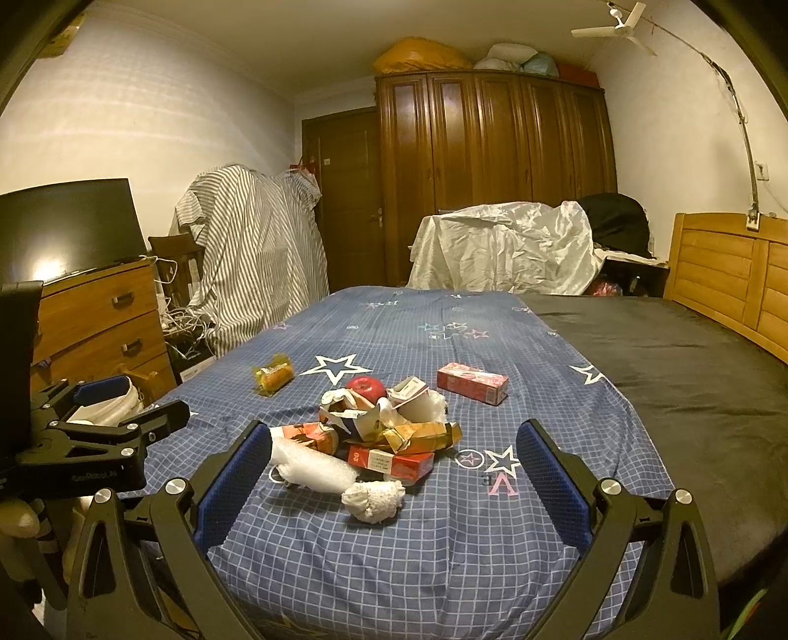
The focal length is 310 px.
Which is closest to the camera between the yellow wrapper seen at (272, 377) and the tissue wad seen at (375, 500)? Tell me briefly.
The closer one is the tissue wad.
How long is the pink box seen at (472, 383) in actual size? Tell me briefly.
I'd put the pink box seen at (472, 383) at 13.2 centimeters.
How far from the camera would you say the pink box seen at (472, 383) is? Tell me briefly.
The pink box seen at (472, 383) sits about 50.8 centimeters away.
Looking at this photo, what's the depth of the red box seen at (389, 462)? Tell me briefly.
Around 32.1 centimeters.
